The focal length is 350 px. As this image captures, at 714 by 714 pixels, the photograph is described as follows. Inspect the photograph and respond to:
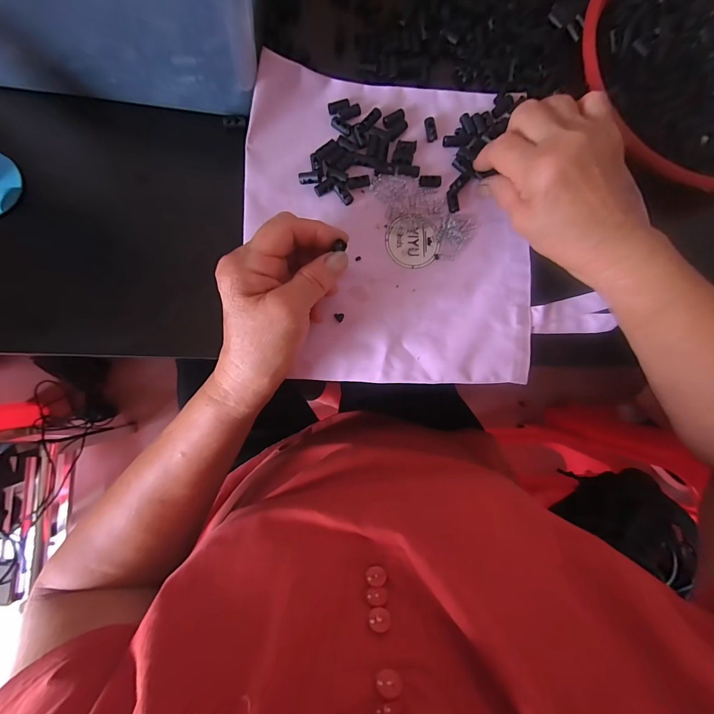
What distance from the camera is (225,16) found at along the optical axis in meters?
0.205

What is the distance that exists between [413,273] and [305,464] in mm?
194

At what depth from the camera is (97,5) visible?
194 mm

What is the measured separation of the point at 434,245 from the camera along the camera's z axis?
303 millimetres

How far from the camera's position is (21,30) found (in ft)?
0.738

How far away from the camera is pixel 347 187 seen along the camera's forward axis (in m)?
0.295

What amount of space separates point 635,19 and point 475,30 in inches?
5.66

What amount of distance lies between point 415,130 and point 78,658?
0.436 metres

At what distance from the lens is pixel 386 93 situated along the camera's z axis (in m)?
0.303

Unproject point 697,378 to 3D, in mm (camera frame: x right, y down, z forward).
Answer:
(249, 16, 252)

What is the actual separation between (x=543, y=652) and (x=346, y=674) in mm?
93

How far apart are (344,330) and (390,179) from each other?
0.139m

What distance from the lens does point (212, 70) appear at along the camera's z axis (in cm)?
24.6

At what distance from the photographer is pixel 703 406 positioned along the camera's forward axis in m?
0.256

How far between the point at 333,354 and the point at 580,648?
226mm

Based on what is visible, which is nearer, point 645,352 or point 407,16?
point 645,352

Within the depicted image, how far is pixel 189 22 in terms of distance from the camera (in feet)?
0.681

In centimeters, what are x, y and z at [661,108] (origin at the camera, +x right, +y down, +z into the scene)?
(26.1, -21.3, 29.6)

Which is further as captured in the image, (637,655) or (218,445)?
(218,445)

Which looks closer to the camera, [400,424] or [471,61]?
[471,61]

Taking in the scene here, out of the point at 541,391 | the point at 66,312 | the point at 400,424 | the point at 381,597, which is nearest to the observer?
the point at 381,597

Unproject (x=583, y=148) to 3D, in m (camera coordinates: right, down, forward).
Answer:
(0.148, -0.136, 0.225)

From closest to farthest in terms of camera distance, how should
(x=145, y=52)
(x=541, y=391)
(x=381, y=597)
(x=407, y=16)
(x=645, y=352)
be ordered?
(x=381, y=597) < (x=145, y=52) < (x=645, y=352) < (x=407, y=16) < (x=541, y=391)
